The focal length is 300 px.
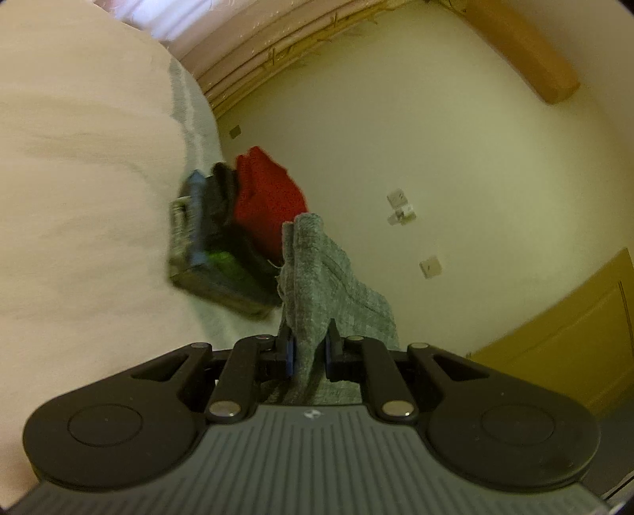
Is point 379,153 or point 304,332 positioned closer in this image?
point 304,332

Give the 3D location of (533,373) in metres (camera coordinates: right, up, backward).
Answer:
(0.993, -0.506, -1.038)

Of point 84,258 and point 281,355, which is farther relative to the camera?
point 84,258

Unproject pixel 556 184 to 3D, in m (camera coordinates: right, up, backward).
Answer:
(1.305, 0.424, -1.199)

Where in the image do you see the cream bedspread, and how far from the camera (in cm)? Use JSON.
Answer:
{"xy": [79, 190], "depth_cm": 38.7}

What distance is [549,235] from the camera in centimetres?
122.4

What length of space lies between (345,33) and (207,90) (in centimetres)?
101.6

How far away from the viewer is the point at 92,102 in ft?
1.510

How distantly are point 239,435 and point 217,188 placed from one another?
54.8cm

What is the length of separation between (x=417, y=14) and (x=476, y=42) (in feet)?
1.482

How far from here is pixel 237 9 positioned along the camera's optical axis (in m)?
1.190

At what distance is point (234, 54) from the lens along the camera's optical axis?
4.856 feet

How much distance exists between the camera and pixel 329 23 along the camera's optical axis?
1.441m

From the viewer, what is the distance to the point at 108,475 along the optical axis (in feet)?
0.115

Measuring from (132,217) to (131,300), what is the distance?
0.168m

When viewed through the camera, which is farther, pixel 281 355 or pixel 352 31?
pixel 352 31

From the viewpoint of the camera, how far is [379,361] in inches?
3.47

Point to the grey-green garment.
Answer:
[317, 273]

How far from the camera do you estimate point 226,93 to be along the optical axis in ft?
5.677
